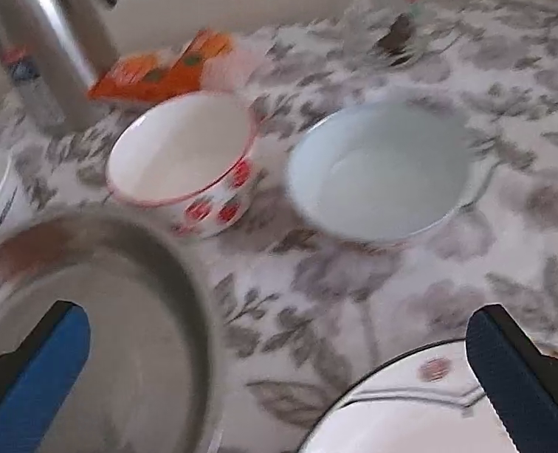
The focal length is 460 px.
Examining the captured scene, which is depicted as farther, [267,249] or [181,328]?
[267,249]

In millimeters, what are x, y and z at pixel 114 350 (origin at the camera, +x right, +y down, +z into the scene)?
(-98, 77, 256)

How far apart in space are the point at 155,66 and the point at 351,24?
0.668 feet

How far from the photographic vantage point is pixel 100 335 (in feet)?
0.86

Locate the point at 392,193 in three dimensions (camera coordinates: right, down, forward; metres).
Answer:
(0.075, -0.021, 0.295)

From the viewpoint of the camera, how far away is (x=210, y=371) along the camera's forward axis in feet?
0.67

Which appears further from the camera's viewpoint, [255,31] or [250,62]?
[255,31]

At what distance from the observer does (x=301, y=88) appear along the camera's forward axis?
16.12 inches

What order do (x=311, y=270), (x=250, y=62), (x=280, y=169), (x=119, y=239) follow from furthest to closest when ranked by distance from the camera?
(x=250, y=62) → (x=280, y=169) → (x=311, y=270) → (x=119, y=239)

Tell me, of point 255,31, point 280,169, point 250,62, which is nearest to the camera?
point 280,169

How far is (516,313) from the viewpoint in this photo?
0.788 ft

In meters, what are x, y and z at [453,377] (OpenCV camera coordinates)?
(0.091, 0.081, 0.218)

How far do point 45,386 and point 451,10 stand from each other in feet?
1.72

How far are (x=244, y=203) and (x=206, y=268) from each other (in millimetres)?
53

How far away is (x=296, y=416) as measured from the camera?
0.24 metres

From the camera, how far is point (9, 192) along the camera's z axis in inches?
13.40

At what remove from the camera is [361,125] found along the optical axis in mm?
304

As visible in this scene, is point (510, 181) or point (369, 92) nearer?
point (510, 181)

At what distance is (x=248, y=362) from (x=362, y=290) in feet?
0.27

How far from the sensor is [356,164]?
30.6 centimetres

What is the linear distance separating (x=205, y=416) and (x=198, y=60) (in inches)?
13.12

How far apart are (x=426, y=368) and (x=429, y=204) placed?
10.7 cm

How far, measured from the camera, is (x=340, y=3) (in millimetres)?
374
